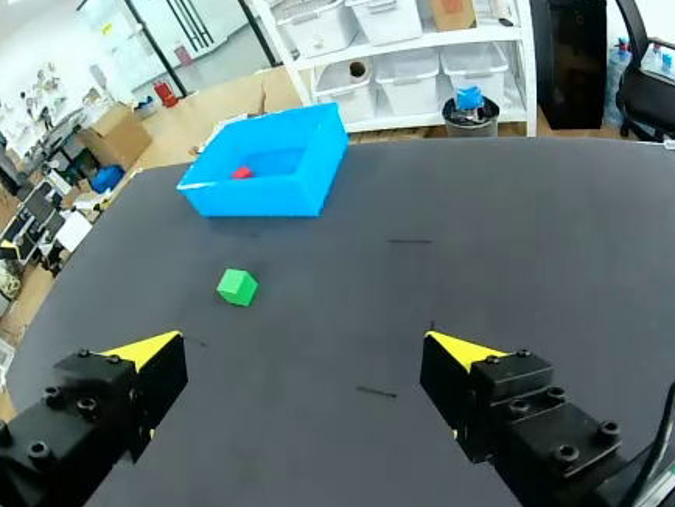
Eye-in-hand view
[request] How far from the camera would you say pixel (108, 20) is?
[reply] 276cm
[request] How far from the camera would you say pixel (157, 445) is?
[reply] 28cm
[request] How far from the camera would you say pixel (140, 0) is?
[reply] 257cm
[request] How far from the camera would you say pixel (128, 95) is?
[reply] 368cm
[request] How far from the camera would you say pixel (591, 156) is?
[reply] 31cm
